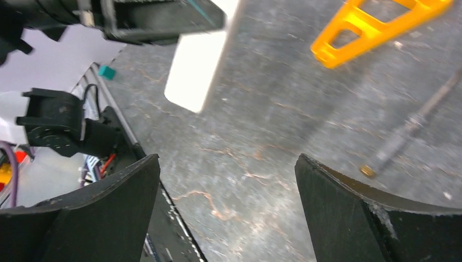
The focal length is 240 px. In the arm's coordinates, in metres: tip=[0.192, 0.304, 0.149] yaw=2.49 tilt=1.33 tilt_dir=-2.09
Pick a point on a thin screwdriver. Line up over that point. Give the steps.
Thin screwdriver: pixel (403, 133)
Where the gripper would land: (291, 190)
Error right in the picture ≈ 0.115 m
Error up in the picture ≈ 0.044 m
Picture right, in the arm's axes = (cos(yaw), sin(yaw)) = (cos(2.49), sin(2.49)) = (-0.795, 0.606)
Picture up, in the arm's axes = (-sin(yaw), cos(yaw)) = (-0.606, -0.795)
Move = error right × picture right + error up × picture up = 0.115 × (-0.795, 0.606) + 0.044 × (-0.606, -0.795) = (-0.118, 0.035) m
Target = tip + move = (0.192, 0.304) + (-0.118, 0.035) = (0.074, 0.339) m
Distance to move = √((-0.118)² + 0.035²) = 0.123 m
Lined up before the move (within 0.02 m)? 0.123 ≥ 0.02, so no
